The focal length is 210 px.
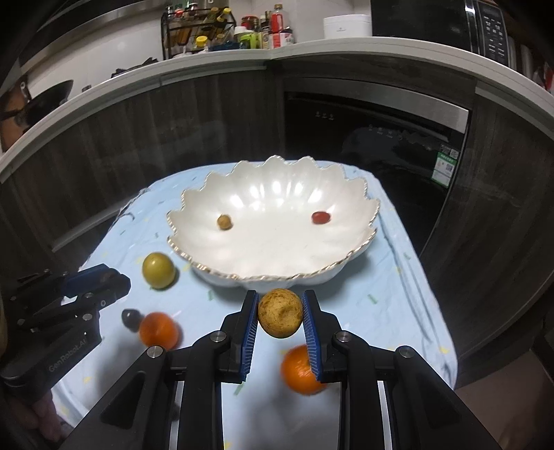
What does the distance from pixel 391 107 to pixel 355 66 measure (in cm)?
14.1

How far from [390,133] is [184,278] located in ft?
1.66

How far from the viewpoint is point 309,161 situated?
0.37 metres

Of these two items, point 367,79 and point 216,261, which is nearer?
point 216,261

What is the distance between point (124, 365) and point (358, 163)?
0.65 metres

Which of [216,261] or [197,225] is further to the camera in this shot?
[197,225]

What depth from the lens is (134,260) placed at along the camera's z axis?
29.4 centimetres

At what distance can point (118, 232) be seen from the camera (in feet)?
1.14

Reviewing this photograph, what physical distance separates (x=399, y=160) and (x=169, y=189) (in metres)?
0.56

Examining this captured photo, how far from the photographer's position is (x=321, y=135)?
598 millimetres

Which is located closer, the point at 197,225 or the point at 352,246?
the point at 352,246

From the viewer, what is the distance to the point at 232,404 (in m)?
0.15

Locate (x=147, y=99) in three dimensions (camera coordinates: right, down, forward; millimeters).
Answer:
(-385, -406, 433)

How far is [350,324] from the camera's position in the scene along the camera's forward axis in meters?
0.21

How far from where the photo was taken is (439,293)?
440 mm

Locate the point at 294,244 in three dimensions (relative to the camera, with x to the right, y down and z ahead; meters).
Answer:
(0.021, 0.008, 0.298)

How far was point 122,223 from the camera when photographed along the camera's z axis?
1.209ft

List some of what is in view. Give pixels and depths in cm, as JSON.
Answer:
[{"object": "small yellow-brown fruit", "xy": [224, 222], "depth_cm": 32.3}, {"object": "green-yellow fruit", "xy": [159, 270], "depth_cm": 23.9}, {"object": "tan speckled fruit", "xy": [279, 313], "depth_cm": 10.4}, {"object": "small red fruit", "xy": [320, 216], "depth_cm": 32.3}, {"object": "small dark fruit", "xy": [131, 319], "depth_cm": 19.7}, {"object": "white scalloped bowl", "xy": [277, 249], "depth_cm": 29.4}]
